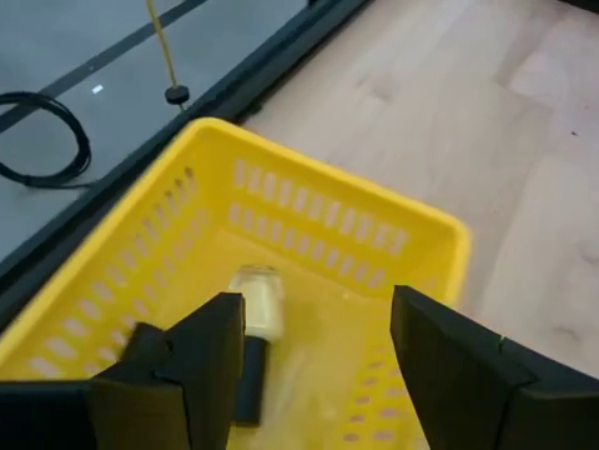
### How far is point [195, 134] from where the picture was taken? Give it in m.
Roughly 0.153m

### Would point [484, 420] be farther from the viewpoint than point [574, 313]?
No

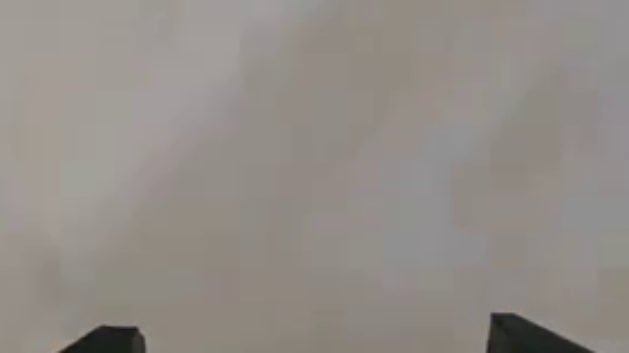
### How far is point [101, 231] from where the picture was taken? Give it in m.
Roughly 0.244m

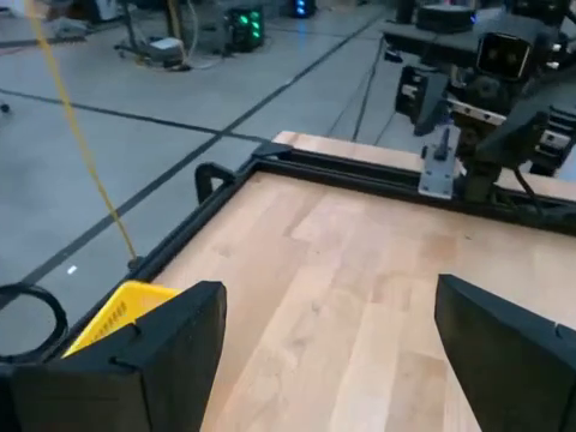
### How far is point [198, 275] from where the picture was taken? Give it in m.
Roughly 0.484m

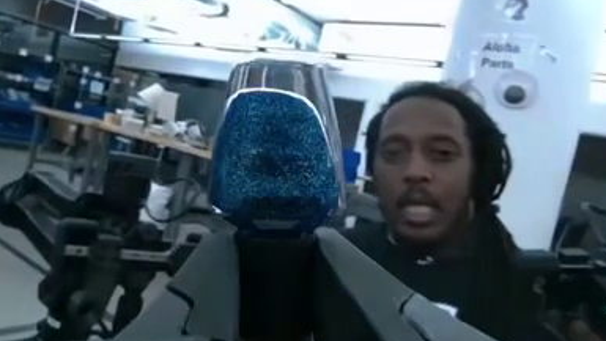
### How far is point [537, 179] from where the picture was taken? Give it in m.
Roughly 2.728m

